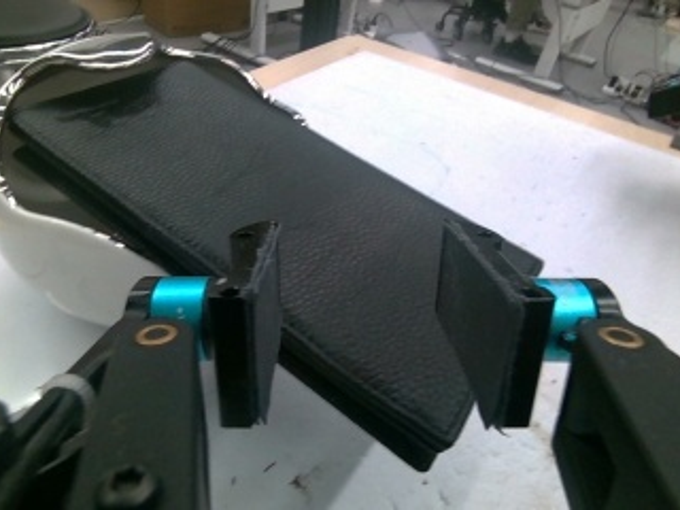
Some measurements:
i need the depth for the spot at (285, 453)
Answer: I'd estimate 0.189 metres.
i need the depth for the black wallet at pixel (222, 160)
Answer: I'd estimate 0.176 metres.
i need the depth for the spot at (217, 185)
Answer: I'd estimate 0.165 metres.
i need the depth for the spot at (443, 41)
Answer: I'd estimate 2.932 metres.
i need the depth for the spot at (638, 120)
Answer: I'd estimate 2.361 metres.
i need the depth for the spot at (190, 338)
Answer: I'd estimate 0.070 metres.
